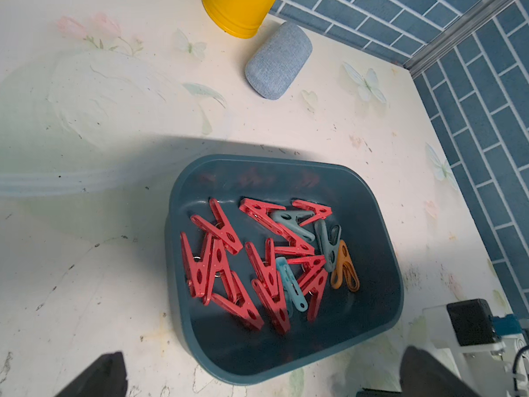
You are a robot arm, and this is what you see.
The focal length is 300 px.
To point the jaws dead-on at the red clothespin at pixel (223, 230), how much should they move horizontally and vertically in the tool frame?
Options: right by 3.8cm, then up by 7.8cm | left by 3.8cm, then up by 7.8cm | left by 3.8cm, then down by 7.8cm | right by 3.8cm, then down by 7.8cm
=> left by 3.8cm, then down by 7.8cm
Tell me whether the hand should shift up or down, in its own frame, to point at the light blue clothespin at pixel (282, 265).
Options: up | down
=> down
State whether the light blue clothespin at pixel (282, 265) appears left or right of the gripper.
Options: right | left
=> right
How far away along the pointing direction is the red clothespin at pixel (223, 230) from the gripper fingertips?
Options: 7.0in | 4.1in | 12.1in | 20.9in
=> 7.0in
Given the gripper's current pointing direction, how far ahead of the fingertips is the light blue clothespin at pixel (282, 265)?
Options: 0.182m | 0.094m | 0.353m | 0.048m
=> 0.182m
